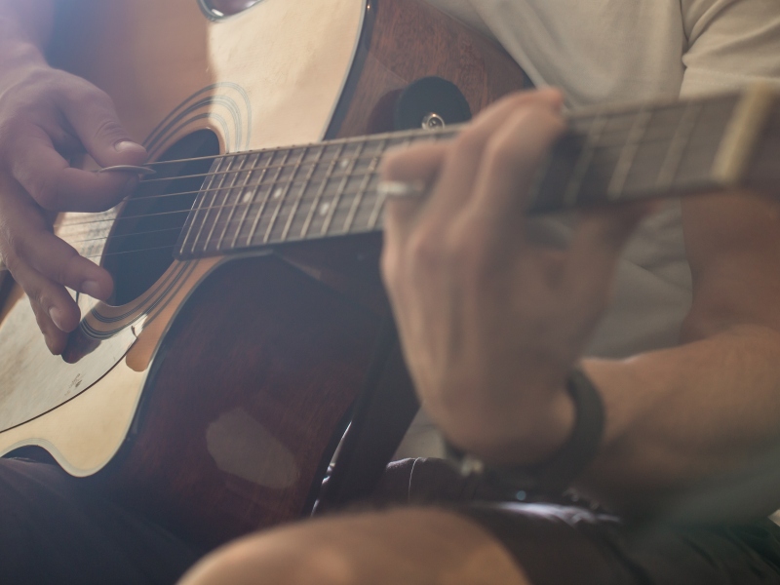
[request] longest dimension the guitar sound hole at pixel (157, 217)
A rough figure will do.
[reply] About 10 cm.
[request] What's the distance from my viewpoint to the guitar sound hole at pixel (157, 217)? A rough figure will do.
[reply] About 48 cm.
